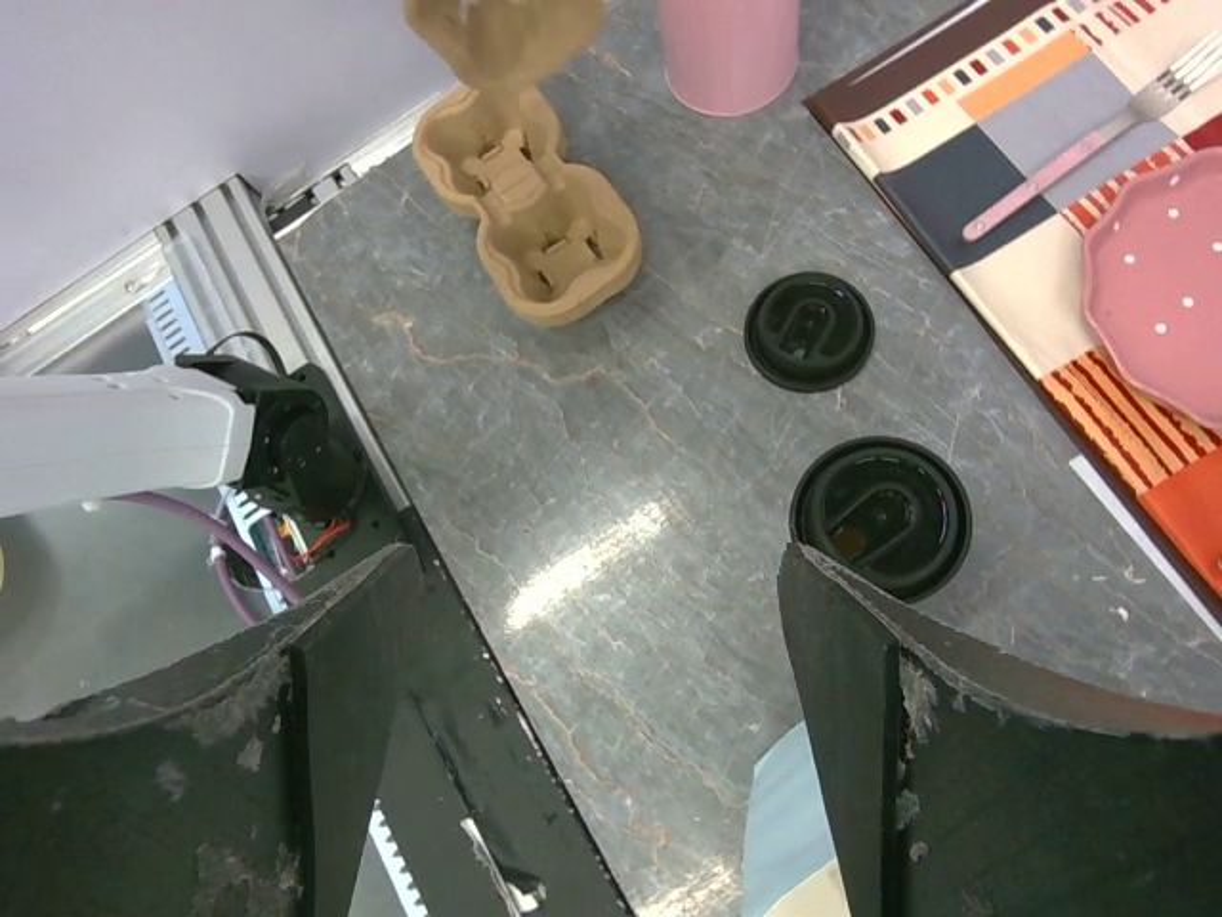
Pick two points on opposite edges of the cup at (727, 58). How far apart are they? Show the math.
True size: about 10.0 cm
Opposite edges: (665, 58), (797, 58)
Size in pixels = 797 - 665 = 132 px
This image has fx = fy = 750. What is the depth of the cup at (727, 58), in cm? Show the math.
Depth = focal length * true size / size in pixels = 750 * 10.0 / 132 = 56.8 cm
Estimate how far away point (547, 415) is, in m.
0.554
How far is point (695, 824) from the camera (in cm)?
46.4
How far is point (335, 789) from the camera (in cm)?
10.4
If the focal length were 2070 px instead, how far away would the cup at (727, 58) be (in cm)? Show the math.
Depth = focal length * true size / size in pixels = 2070 * 10.0 / 132 = 156.8 cm
